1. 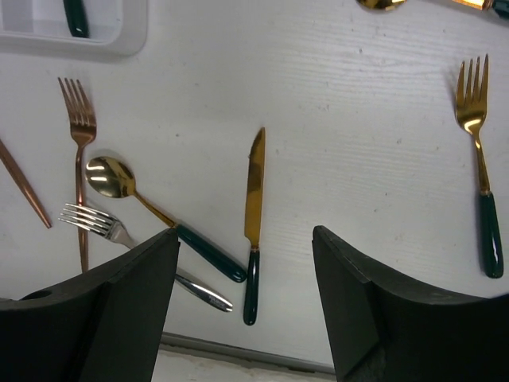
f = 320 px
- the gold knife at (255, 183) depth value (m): 0.29
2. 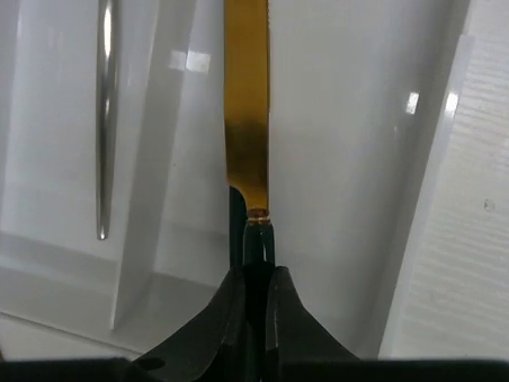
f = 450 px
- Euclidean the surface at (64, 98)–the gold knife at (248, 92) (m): 0.09
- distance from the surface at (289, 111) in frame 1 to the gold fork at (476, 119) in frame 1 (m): 0.15
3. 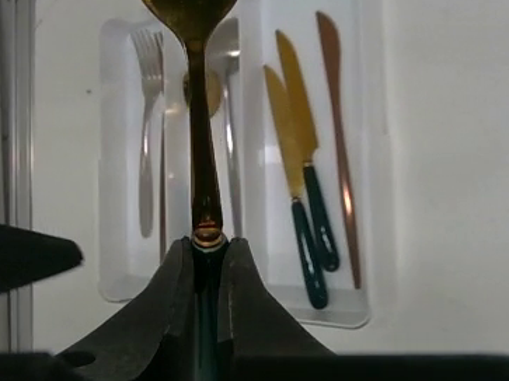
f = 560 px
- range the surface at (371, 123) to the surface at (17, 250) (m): 0.27
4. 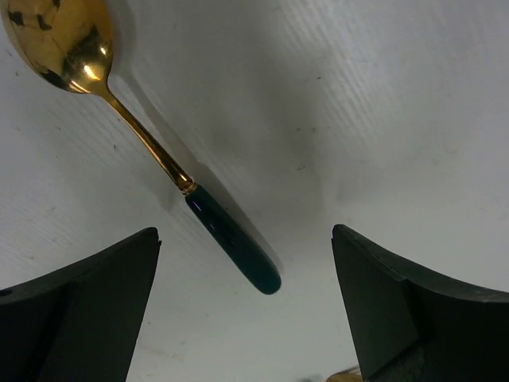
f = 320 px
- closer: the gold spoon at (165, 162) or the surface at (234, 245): gold spoon at (165, 162)
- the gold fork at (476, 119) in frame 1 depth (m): 0.26
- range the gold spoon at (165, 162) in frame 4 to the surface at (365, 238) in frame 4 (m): 0.09
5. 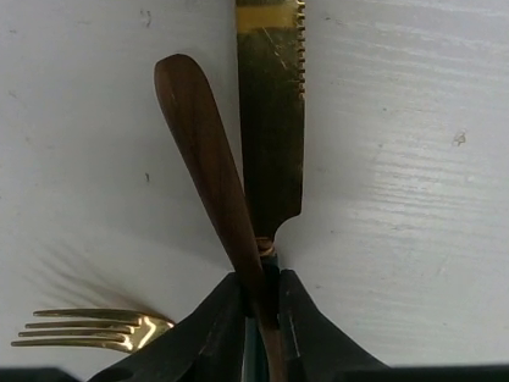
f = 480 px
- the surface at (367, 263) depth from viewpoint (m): 0.15
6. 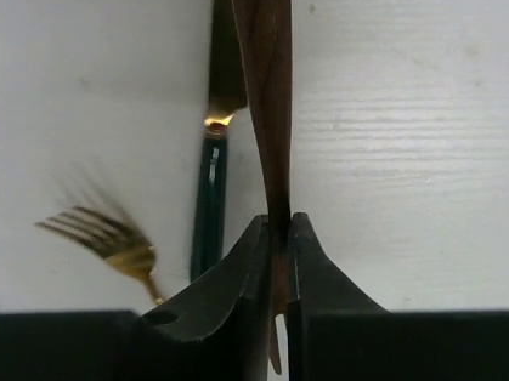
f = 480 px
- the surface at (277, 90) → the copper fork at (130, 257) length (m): 0.15
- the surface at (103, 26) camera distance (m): 0.18
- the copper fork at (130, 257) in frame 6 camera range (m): 0.23
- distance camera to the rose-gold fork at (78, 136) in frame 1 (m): 0.30
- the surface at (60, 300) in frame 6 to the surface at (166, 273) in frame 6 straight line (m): 0.06
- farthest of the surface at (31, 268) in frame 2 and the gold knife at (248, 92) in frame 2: surface at (31, 268) in frame 2
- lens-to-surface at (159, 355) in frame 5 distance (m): 0.08
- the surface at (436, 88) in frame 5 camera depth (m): 0.12
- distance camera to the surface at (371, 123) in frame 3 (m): 0.41
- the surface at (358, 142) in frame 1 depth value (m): 0.27
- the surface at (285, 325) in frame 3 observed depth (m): 0.09
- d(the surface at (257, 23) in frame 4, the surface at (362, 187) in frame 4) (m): 0.09
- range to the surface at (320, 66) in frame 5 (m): 0.12
